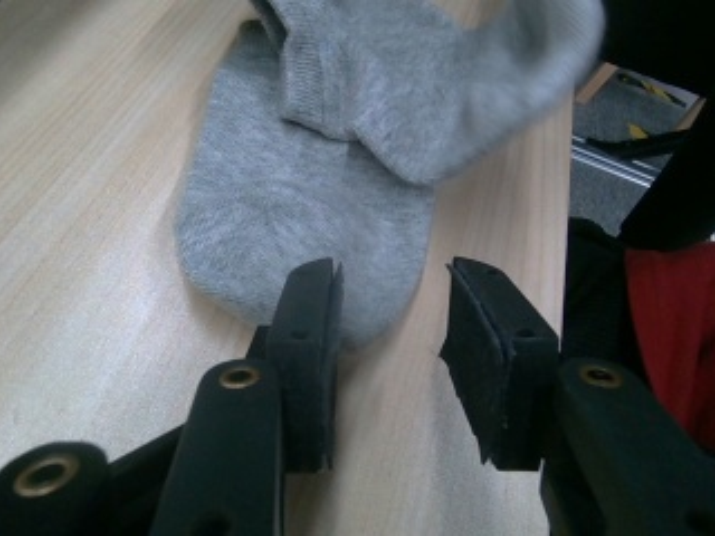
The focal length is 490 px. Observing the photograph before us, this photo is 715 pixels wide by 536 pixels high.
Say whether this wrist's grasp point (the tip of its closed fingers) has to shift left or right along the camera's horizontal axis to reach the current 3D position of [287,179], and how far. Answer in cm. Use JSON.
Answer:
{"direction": "left", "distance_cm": 2.6}

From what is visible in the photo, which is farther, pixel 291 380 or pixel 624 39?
pixel 624 39

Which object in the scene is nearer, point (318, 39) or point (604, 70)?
point (318, 39)

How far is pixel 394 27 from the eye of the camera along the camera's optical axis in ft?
0.579

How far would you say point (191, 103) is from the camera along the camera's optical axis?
0.151 metres

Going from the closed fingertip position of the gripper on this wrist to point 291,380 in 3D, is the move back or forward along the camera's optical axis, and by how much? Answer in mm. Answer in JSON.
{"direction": "back", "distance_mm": 46}

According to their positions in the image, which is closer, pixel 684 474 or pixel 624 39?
pixel 684 474

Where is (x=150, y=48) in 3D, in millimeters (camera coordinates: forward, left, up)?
(157, 68, 73)

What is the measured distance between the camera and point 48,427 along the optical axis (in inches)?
3.91

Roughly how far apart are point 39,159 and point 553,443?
0.456 feet

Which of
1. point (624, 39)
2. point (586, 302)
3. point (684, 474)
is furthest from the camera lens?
point (624, 39)

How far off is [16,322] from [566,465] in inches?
4.49

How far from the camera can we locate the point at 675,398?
0.650 ft

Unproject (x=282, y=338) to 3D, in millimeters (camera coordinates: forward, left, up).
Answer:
(70, 11, -10)

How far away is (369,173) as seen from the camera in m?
0.145

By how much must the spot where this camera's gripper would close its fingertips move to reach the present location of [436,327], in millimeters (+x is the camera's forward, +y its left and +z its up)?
(22, -15, -9)

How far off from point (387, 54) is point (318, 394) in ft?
0.449

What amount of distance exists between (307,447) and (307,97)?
110 millimetres

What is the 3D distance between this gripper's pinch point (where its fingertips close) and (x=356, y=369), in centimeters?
2.2

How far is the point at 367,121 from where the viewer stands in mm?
148

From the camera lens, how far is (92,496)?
0.050m

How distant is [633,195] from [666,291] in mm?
1096

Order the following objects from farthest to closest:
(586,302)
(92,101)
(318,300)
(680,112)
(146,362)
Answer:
(680,112) > (586,302) > (92,101) > (146,362) > (318,300)

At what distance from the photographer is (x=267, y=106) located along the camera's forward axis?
14.7 centimetres

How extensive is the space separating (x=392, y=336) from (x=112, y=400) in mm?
69

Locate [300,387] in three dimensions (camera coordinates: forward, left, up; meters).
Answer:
(0.067, 0.008, -0.017)

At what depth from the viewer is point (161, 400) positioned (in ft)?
0.353
